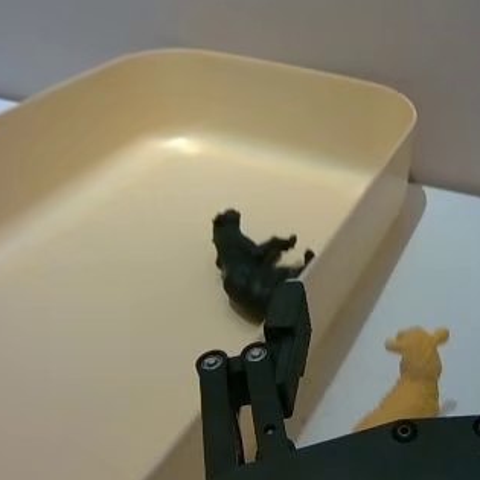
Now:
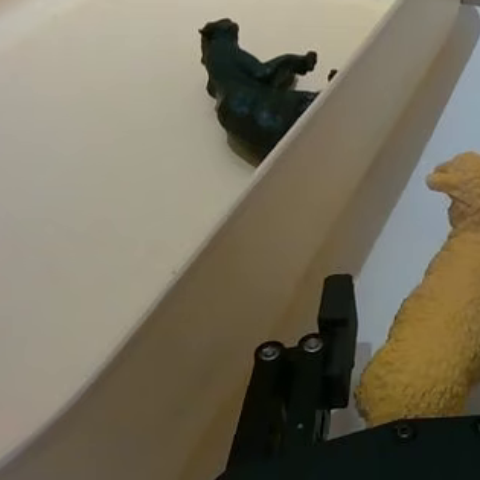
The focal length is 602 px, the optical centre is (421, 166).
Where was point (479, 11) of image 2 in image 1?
[424, 189]
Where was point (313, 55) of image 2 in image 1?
[294, 237]
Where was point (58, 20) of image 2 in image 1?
[104, 205]
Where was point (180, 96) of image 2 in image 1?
[195, 266]
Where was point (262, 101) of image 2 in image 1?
[256, 274]
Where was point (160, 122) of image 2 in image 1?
[180, 288]
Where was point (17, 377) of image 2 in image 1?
out of view
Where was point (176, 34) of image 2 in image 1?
[193, 214]
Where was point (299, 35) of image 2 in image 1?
[287, 214]
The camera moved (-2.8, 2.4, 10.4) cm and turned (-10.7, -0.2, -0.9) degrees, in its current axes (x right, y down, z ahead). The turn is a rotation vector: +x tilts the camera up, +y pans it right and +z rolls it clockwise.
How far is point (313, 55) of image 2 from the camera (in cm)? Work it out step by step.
In image 1: (294, 237)
Lens distortion: small
Without the rotation = (294, 237) rotated by (10.7, 0.2, 0.9) degrees = (297, 122)
Shift in y = 122 − 55 = 67 px
Pixels from centre = 122 − 166 = -44 px
Depth = (focal length × move down − pixels from centre × move ahead) ÷ shift = (602 × 2.4 − (-44) × 10.4) ÷ 67 = (1444.8 − (-457.6)) ÷ 67 = 1902.4 ÷ 67 = 28.4 cm
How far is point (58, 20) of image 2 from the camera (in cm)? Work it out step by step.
In image 1: (104, 205)
Lens distortion: small
Without the rotation = (104, 205) rotated by (10.7, 0.2, 0.9) degrees = (105, 87)
Shift in y = 87 − 20 = 67 px
Pixels from centre = 87 − 166 = -79 px
Depth = (focal length × move down − pixels from centre × move ahead) ÷ shift = (602 × 2.4 − (-79) × 10.4) ÷ 67 = (1444.8 − (-821.6)) ÷ 67 = 2266.4 ÷ 67 = 33.8 cm
